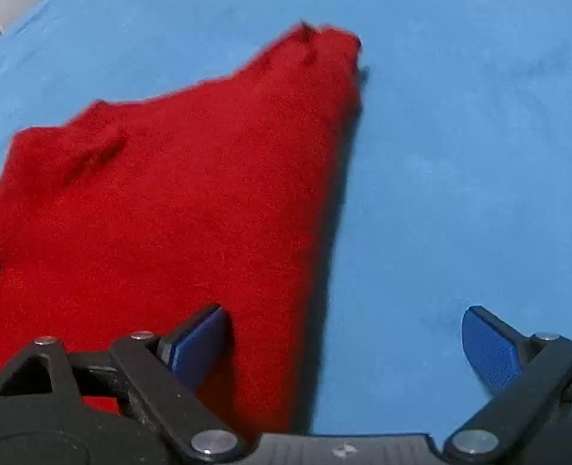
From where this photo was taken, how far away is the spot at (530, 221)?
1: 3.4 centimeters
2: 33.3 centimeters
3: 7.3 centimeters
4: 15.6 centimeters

4

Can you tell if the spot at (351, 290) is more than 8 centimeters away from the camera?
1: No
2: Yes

2

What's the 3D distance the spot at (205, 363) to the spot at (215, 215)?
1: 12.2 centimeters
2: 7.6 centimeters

2

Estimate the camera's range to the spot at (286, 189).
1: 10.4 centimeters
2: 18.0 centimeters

2

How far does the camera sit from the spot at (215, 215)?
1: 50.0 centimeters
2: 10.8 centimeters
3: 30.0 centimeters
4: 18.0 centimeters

4

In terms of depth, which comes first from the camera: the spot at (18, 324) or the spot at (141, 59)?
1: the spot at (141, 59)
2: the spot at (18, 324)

2

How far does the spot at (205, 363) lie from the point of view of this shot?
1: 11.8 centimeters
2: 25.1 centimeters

1

